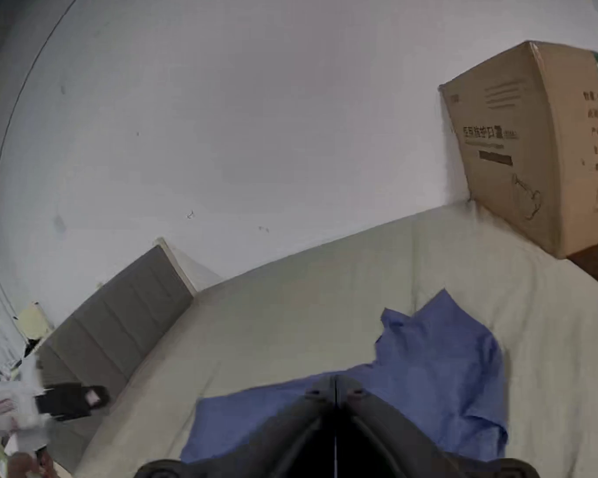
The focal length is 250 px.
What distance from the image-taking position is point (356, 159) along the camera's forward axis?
3.161ft

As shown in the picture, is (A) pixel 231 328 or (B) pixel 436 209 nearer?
(A) pixel 231 328

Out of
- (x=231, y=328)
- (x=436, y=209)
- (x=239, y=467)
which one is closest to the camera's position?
(x=239, y=467)

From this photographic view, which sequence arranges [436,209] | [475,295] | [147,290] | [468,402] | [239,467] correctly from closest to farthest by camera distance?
1. [239,467]
2. [468,402]
3. [475,295]
4. [436,209]
5. [147,290]

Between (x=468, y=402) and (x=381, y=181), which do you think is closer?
(x=468, y=402)

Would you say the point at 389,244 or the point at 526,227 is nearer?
the point at 526,227

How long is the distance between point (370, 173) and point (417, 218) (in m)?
0.265

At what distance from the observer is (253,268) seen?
48.94 inches

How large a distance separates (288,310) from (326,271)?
20.3 cm

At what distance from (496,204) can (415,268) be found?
1.358 ft

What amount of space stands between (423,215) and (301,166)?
53.9cm

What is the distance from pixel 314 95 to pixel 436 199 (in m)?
0.658

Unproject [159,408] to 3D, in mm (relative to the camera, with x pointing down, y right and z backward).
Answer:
(448, -414, -517)

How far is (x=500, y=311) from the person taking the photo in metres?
0.338

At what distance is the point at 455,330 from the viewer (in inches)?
14.09

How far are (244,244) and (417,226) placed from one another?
792mm

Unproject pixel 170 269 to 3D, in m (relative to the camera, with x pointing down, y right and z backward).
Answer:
(0.144, -0.711, -1.255)

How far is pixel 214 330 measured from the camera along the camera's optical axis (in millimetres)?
806

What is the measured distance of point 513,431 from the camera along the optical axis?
0.157 metres

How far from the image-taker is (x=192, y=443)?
1.199 feet

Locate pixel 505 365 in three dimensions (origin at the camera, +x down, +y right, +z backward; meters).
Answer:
(0.180, 0.307, -0.246)

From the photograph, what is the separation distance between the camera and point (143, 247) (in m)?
1.355

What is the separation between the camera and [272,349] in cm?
56.2
